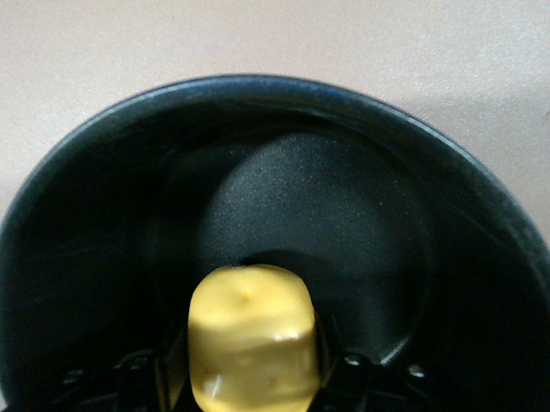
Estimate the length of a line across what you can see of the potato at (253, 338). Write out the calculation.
Actual size ~ 5.4 cm
Opposite edges: (187, 338), (316, 338)
Apparent size = 316 - 187 = 129 px
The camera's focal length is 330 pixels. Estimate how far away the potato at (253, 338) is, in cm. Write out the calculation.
Depth = focal length * actual size / apparent size = 330 * 5.4 / 129 = 13.8 cm
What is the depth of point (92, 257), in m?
0.141
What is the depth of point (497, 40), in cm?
13.9
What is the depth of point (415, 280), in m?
0.165
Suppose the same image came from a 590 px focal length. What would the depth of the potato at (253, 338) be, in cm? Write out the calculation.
Depth = focal length * actual size / apparent size = 590 * 5.4 / 129 = 24.7 cm
